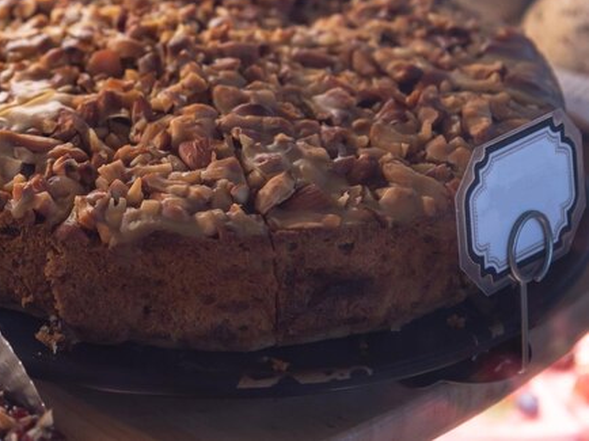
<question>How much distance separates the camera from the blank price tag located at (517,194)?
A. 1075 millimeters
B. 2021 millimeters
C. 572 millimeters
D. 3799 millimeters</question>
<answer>C. 572 millimeters</answer>
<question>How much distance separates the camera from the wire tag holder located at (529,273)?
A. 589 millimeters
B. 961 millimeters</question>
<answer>A. 589 millimeters</answer>
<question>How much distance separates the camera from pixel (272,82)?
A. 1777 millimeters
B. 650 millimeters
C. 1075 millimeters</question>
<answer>B. 650 millimeters</answer>
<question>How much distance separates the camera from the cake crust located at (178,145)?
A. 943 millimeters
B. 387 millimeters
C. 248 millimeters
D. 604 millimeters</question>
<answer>D. 604 millimeters</answer>
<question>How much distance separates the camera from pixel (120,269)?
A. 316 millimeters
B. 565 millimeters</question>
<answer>B. 565 millimeters</answer>
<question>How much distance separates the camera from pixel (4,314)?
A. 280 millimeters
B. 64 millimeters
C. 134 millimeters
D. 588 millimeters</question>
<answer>D. 588 millimeters</answer>
